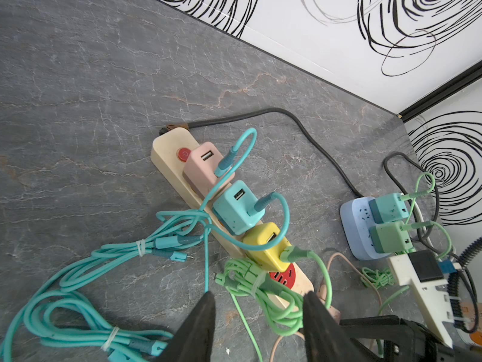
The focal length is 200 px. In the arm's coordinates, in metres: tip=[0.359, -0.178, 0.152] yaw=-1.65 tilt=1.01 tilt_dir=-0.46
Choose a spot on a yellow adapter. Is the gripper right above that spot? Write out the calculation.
Yellow adapter: pixel (265, 231)
Spot straight below the gripper: (189, 290)
Gap right in the picture ≈ 0.044 m
Gap up in the picture ≈ 0.046 m
Picture right, in the arm's axes = (cos(yaw), sin(yaw)) = (cos(-1.65), sin(-1.65)) = (-0.079, -0.997)
Picture up, in the arm's axes = (-sin(yaw), cos(yaw)) = (0.997, -0.079)
Move = gap right · picture right + gap up · picture up = 0.044 · (-0.079, -0.997) + 0.046 · (0.997, -0.079) = (0.042, -0.048) m
Goal = tip + move = (0.359, -0.178) + (0.042, -0.048) = (0.401, -0.226) m
Length of the move = √(0.042² + (-0.048)²) = 0.064 m
Lined up (within 0.02 m)? 0.064 ≥ 0.02, so no
